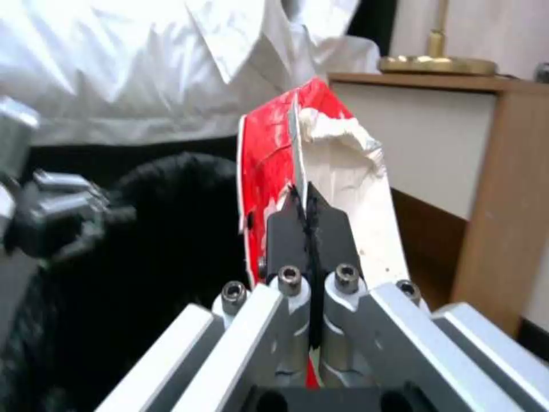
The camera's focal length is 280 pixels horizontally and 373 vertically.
the surface at <115, 105> depth from viewpoint (centimeters): 50
the surface at <54, 354> depth from viewpoint (centimeters): 27
the surface at <508, 135> depth from viewpoint (centimeters): 40
the surface at <117, 65> depth from viewpoint (centimeters): 48
